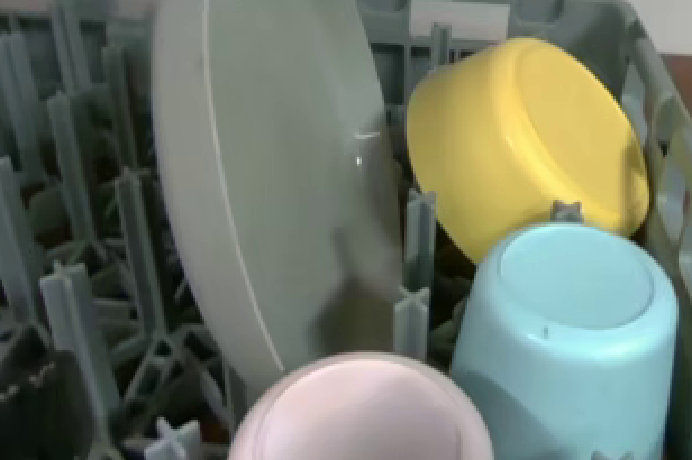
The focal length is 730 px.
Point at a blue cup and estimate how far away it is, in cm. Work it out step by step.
Location: (565, 342)
Opposite edges: (450, 368), (669, 389)
Size in the image = √((669 − 450)² + (389 − 368)²) = 220 px
True size ≈ 6.2 cm
Distance = focal length × true size ÷ size in the image = 730 × 6.2 ÷ 220 = 20.6 cm
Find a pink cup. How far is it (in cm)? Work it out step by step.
Location: (362, 443)
Opposite edges: (234, 442), (490, 442)
Size in the image = 490 − 234 = 256 px
True size ≈ 5.7 cm
Distance = focal length × true size ÷ size in the image = 730 × 5.7 ÷ 256 = 16.3 cm
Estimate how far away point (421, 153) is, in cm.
30.1
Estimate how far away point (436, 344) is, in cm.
30.3
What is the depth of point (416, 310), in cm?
21.9
